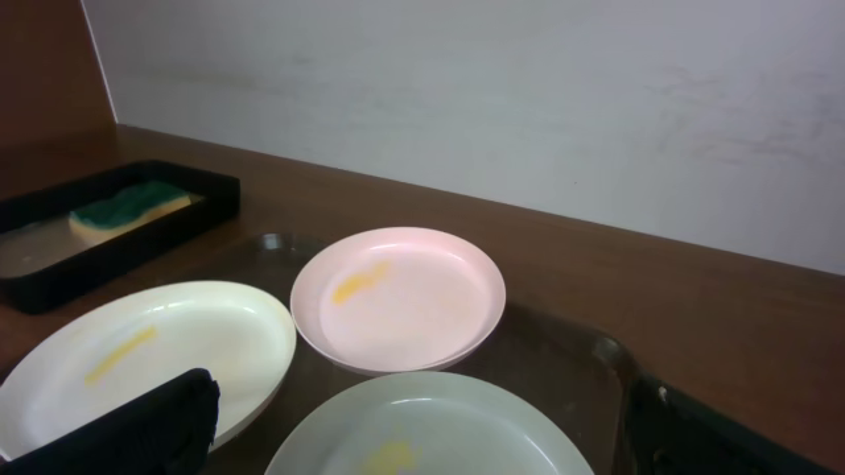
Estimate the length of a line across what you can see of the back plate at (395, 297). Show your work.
True size ~ 18.8 cm
Edges: (290, 307), (505, 291)
Size in the image = sqrt((505 - 290)**2 + (307 - 291)**2) = 216 px
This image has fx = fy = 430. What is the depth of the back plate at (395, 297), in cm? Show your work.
Depth = focal length * true size / size in the image = 430 * 18.8 / 216 = 37.4 cm
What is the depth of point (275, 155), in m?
0.795
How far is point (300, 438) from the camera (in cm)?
25.6
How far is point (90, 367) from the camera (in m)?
0.320
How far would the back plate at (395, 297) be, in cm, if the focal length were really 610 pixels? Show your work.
Depth = focal length * true size / size in the image = 610 * 18.8 / 216 = 53.1 cm
